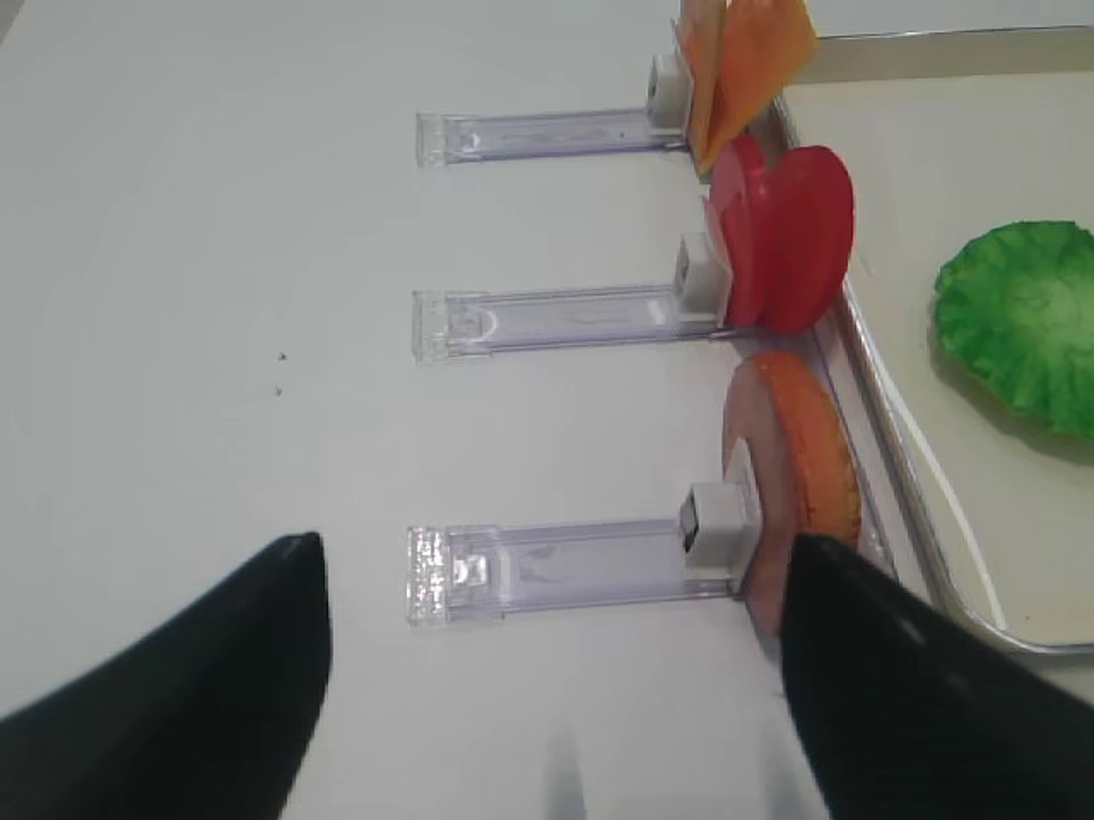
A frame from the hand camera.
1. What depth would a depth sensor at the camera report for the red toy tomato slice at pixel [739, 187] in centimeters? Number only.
34.8
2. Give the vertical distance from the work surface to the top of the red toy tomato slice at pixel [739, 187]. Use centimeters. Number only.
8.3
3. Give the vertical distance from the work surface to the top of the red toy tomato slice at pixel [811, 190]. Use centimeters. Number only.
7.8
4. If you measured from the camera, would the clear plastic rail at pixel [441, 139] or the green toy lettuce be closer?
green toy lettuce
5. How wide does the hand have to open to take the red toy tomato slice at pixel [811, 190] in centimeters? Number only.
2.9
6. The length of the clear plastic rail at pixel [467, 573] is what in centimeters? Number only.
12.4
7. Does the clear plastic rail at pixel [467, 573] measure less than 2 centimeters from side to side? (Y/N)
N
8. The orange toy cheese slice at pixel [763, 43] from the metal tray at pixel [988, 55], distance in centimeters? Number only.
17.2
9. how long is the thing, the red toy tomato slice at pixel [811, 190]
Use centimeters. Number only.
7.6
